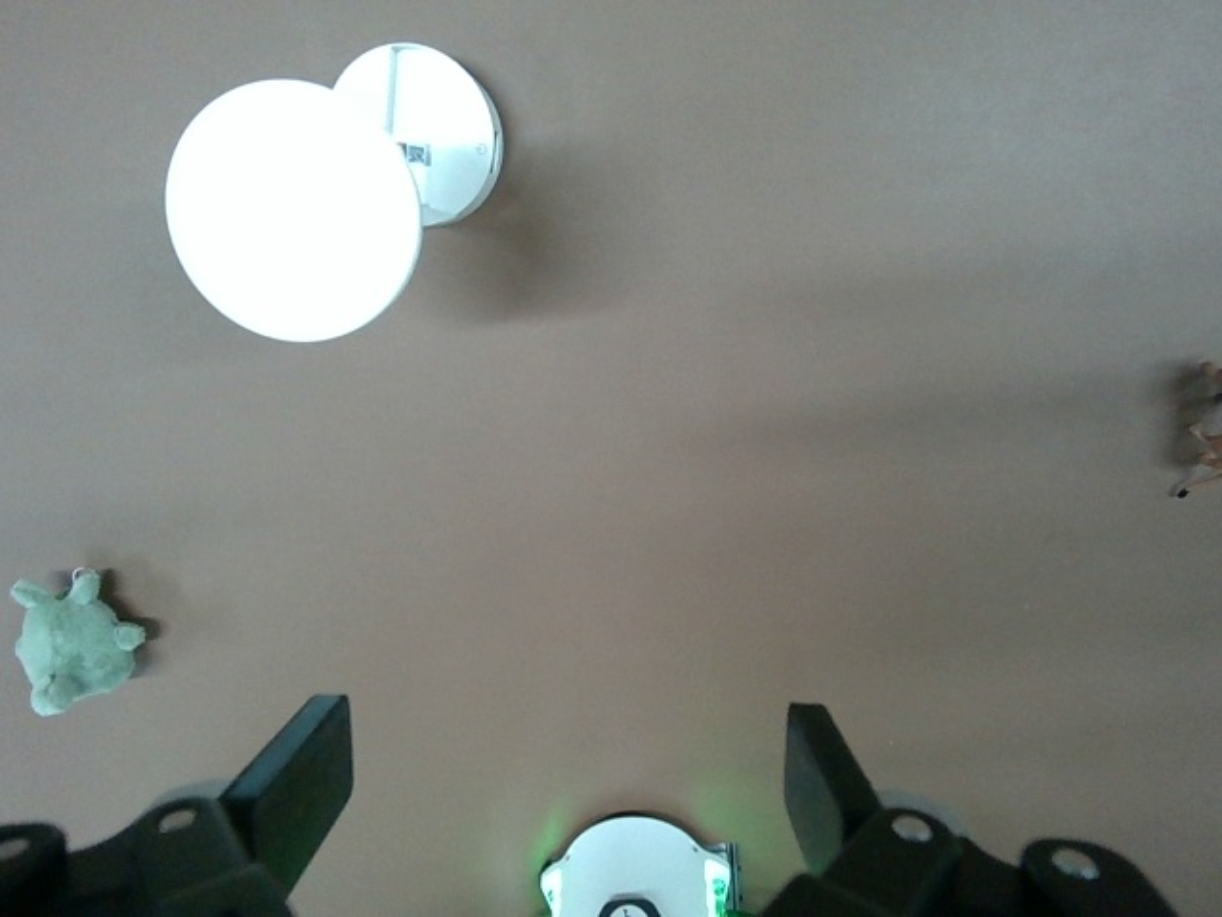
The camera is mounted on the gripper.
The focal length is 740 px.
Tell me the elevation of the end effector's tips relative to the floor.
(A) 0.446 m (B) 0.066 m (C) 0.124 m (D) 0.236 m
A
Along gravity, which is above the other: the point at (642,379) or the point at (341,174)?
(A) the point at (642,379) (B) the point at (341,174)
B
